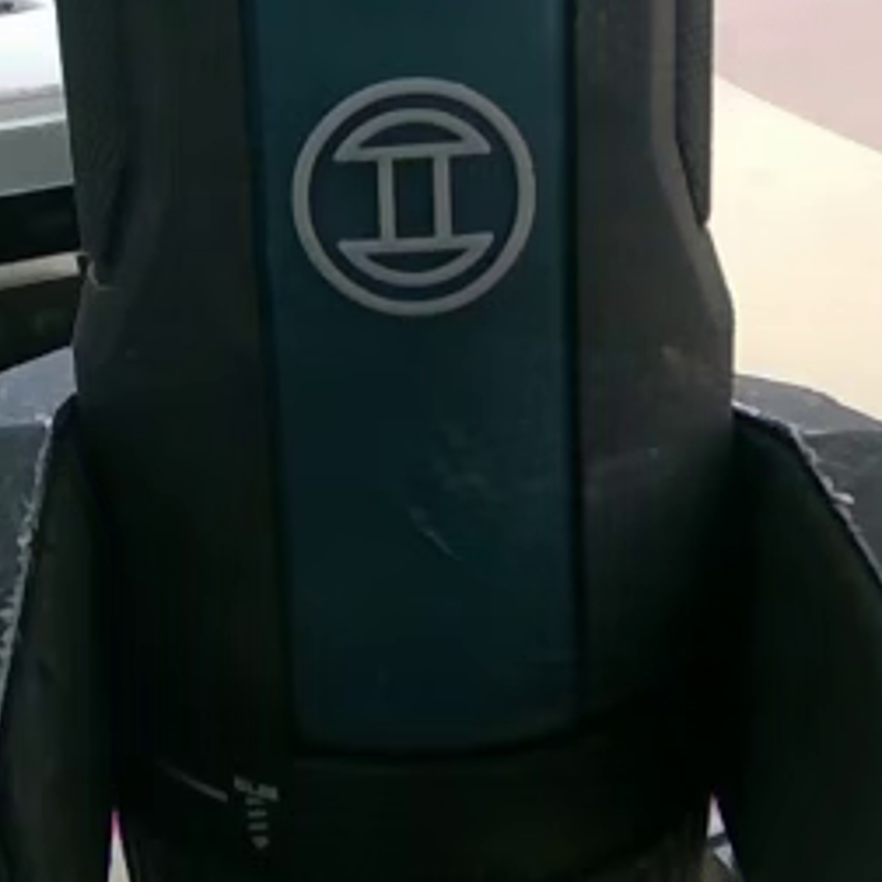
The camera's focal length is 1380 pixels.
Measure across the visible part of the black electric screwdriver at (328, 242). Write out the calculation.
Real size: about 3.2 cm
Endpoints: (86, 248), (706, 234)
Size in the image = sqrt((706 - 86)^2 + (248 - 234)^2) = 620 px
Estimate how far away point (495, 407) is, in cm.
6.9
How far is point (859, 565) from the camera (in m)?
0.07
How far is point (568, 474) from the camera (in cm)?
7.0
